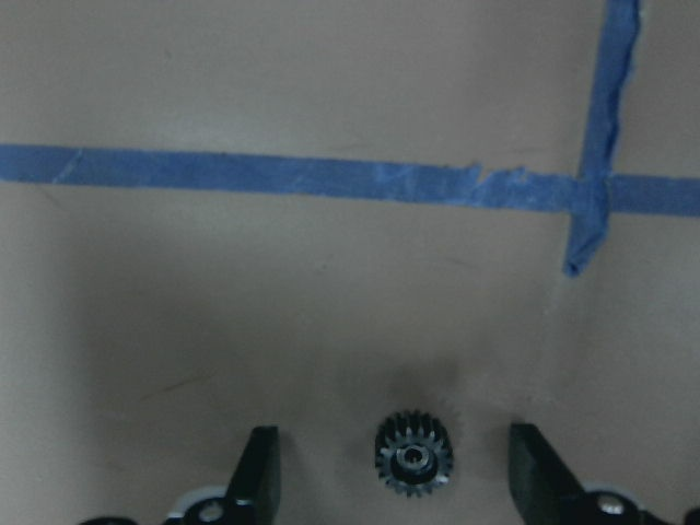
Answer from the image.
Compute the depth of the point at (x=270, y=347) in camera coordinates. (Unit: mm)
It's 146 millimetres away.
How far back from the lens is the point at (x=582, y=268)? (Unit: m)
That's 0.137 metres.
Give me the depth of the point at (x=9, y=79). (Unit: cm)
Looks like 13.3 centimetres.
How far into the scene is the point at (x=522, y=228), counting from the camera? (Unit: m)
About 0.135 metres.
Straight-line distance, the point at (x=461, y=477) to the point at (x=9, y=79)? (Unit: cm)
It comes to 16.8 centimetres.
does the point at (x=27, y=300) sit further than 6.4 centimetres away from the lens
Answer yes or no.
yes
